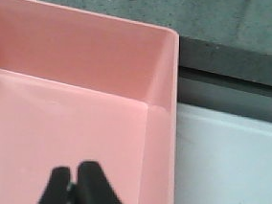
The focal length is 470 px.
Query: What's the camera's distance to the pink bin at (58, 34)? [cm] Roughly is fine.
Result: 53cm
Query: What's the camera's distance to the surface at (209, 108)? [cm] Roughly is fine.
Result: 60cm
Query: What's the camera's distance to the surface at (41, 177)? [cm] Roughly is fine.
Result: 44cm
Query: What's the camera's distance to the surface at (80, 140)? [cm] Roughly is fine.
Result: 50cm
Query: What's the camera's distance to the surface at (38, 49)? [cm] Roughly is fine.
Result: 54cm
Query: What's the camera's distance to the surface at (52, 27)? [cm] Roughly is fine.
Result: 52cm
